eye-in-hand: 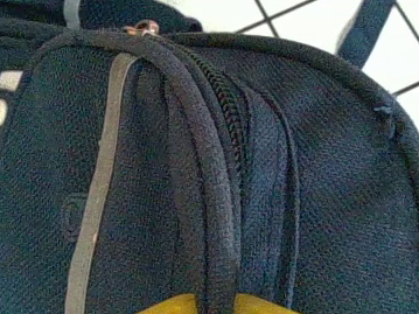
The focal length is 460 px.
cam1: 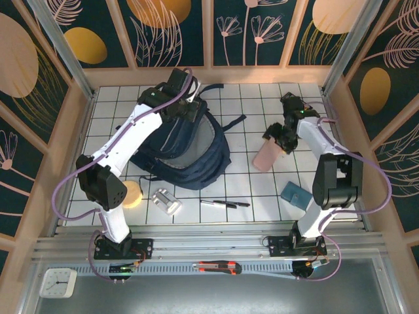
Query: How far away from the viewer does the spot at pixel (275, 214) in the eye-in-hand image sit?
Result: 11.8 cm
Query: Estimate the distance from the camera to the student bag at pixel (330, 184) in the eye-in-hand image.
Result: 12.9 cm
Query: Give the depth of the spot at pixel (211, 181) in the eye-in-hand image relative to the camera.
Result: 8.9 cm
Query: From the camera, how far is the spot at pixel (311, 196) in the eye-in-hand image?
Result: 12.9 cm
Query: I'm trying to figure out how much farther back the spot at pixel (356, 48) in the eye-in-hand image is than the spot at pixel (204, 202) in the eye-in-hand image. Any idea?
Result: 27.6 cm
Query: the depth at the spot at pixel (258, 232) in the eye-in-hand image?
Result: 11.3 cm
